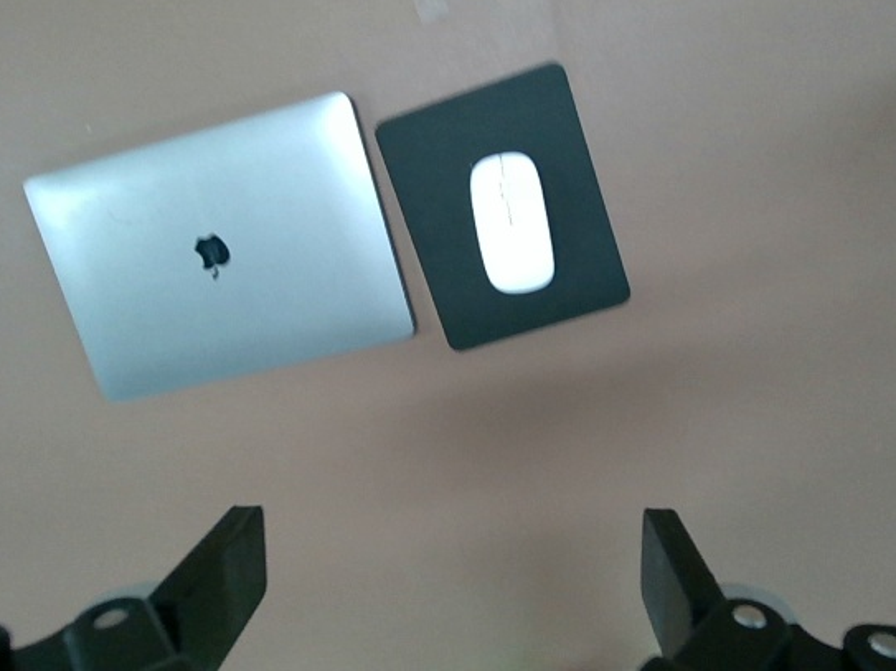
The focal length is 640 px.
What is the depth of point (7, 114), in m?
0.549
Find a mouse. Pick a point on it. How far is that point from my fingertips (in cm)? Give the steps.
Where the fingertips would meet: pixel (455, 524), depth ~ 16.4 cm
Mouse: pixel (515, 223), depth ~ 52.1 cm
Ahead = object depth - fingertip depth = 52.1 - 16.4 = 35.7 cm
Right of the fingertips ~ 2.7 cm
Down from the fingertips ~ -11.0 cm
Distance = sqrt(ahead**2 + right**2 + down**2) = sqrt(35.7**2 + 2.7**2 + (-11.0)**2) = 37.5 cm
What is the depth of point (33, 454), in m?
0.617
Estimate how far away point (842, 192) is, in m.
0.509
